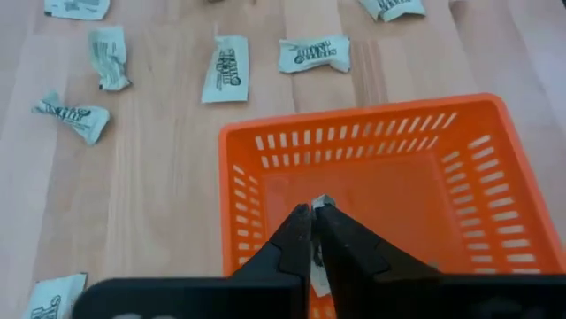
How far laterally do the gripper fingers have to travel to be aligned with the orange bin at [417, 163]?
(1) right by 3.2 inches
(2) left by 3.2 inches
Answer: (1)
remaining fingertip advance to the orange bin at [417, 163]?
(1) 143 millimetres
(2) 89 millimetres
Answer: (2)
